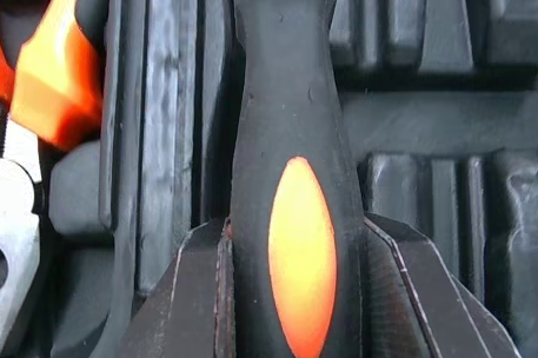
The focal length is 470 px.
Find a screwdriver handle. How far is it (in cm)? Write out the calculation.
Location: (58, 100)
Edge pixels: (22, 48), (98, 53)
Apparent size = √((98 − 22)² + (53 − 48)²) = 76 px
True size ≈ 1.9 cm
Depth = focal length × true size / apparent size = 470 × 1.9 / 76 = 11.8 cm
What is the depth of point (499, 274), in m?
0.107
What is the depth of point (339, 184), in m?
0.080
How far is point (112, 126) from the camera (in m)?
0.109
